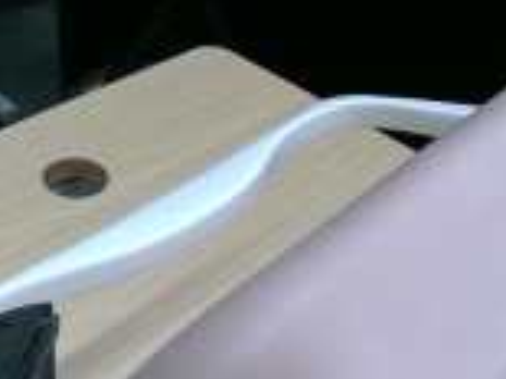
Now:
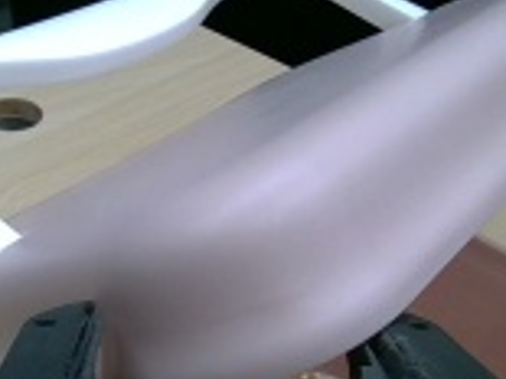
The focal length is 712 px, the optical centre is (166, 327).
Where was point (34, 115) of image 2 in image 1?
[99, 178]
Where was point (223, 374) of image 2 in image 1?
moved
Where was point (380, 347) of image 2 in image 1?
on the gripper
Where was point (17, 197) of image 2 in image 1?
hidden
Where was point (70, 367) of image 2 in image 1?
on the gripper
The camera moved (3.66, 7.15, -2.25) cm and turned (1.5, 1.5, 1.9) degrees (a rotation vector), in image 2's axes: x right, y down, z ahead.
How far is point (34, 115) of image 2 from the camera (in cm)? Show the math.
Match in image 1: (99, 178)
Lens distortion: small
Without the rotation = (99, 178) rotated by (-1.5, -1.5, -1.9) degrees = (76, 200)
Disparity in y = 200 - 115 = 85 px
Pixels from centre = 200 - 327 = -127 px
Depth = (focal length × move down - pixels from centre × move ahead) / disparity = (712 × 7.15 - (-127) × (-2.25)) / 85 = (5090.8 - 285.75) / 85 = 4805.05 / 85 = 56.5 cm
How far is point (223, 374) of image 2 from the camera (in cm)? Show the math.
Match in image 1: it moved, so can't triangulate
Estimated depth ≈ 9.2 cm
